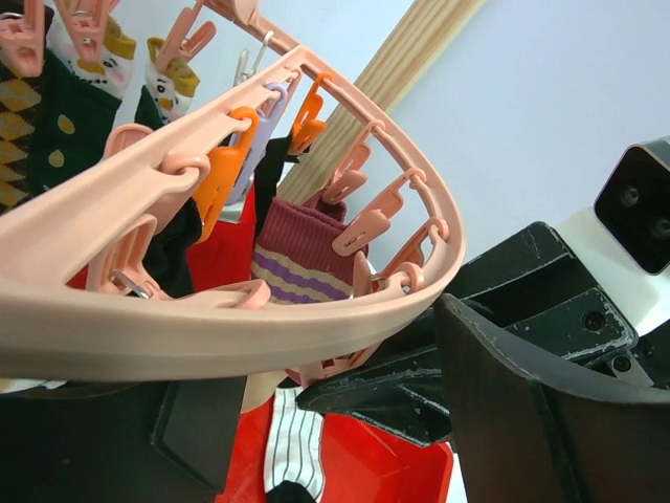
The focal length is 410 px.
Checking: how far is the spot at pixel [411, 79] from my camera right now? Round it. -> 37 cm.
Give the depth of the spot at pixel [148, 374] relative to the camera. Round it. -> 7 cm.
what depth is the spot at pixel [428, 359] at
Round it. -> 16 cm.
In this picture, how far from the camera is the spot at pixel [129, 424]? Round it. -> 6 cm.
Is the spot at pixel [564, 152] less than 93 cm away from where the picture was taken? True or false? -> True.
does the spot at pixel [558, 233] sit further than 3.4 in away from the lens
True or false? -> True.
